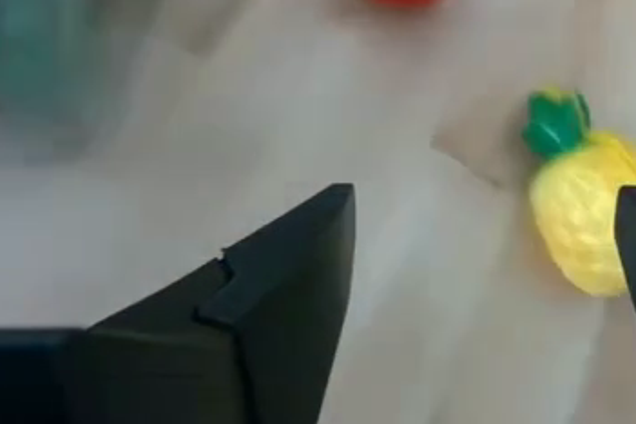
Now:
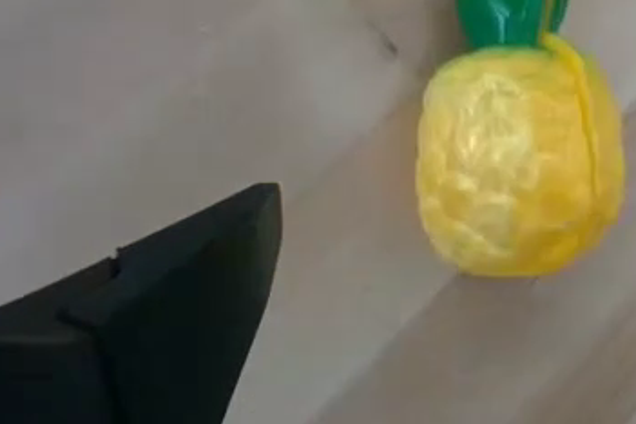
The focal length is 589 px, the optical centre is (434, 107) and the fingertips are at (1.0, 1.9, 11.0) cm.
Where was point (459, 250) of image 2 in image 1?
[603, 283]
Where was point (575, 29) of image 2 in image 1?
[600, 119]
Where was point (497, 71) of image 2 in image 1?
[571, 166]
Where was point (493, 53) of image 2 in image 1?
[562, 157]
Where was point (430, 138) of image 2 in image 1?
[550, 224]
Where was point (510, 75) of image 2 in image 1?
[580, 165]
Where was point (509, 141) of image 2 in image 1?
[599, 203]
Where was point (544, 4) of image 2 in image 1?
[578, 117]
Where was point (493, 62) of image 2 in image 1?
[565, 162]
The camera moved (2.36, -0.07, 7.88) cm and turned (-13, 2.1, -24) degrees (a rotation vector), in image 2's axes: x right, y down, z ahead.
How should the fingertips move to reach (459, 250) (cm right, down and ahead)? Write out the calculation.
Same point in image 1: (603, 283)
Lens distortion: small
Without the rotation = (603, 283) rotated by (13, -2.1, 24) degrees = (518, 193)
Disparity in x = 518 - 459 = 59 px
Pixels from centre = 518 - 434 = 84 px
Depth = (focal length * move right - pixels from centre * move ahead) / disparity = (589 * 2.36 - 84 * 7.88) / 59 = (1390.04 - 661.92) / 59 = 728.12 / 59 = 12.3 cm
Right of the camera = (x - centre x) * depth / focal length = (459 - 434) * 12.3 / 589 = 0.5 cm
Down from the camera = (y - centre y) * depth / focal length = (250 - 107) * 12.3 / 589 = 3.0 cm
From the fingertips = (right, down, depth) - fingertips = (0.5, 3.0, 12.3) - (1.0, 1.9, 11.0) = (-0.5, 1.1, 1.3) cm
Would the fingertips close on that exact spot? maybe
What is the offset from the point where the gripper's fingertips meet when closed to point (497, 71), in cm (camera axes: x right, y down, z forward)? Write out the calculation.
Same point in image 1: (571, 166)
Lens distortion: small
Without the rotation = (571, 166) rotated by (13, -2.1, 24) degrees = (540, 81)
Disparity in x = 540 - 497 = 43 px
Pixels from centre = 540 - 434 = 106 px
Depth = (focal length * move right - pixels from centre * move ahead) / disparity = (589 * 2.36 - 106 * 7.88) / 43 = (1390.04 - 835.28) / 43 = 554.76 / 43 = 12.9 cm
Right of the camera = (x - centre x) * depth / focal length = (497 - 434) * 12.9 / 589 = 1.4 cm
Down from the camera = (y - centre y) * depth / focal length = (71 - 107) * 12.9 / 589 = -0.8 cm
From the fingertips = (right, down, depth) - fingertips = (1.4, -0.8, 12.9) - (1.0, 1.9, 11.0) = (0.4, -2.7, 1.9) cm
Would the fingertips close on that exact spot? no
